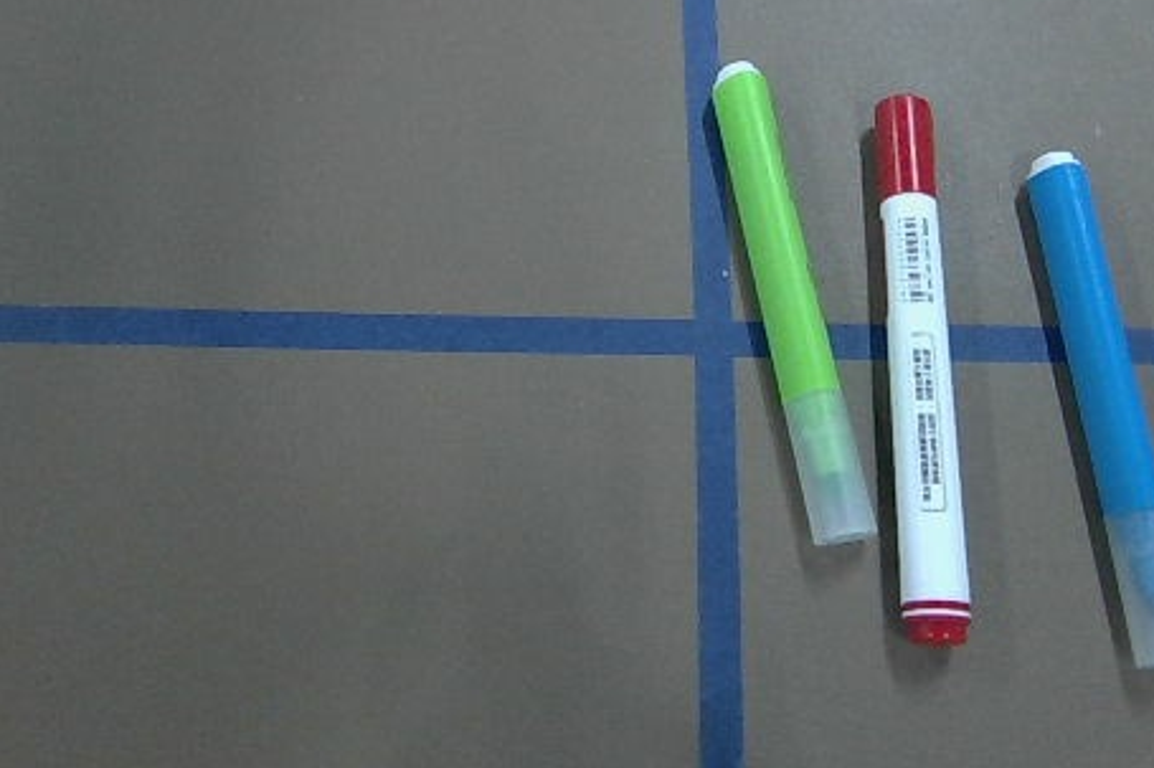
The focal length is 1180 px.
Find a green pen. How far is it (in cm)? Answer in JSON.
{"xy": [800, 343], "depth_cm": 29.3}
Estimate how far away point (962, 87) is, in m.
0.340
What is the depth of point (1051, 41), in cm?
34.8
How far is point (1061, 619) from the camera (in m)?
0.278
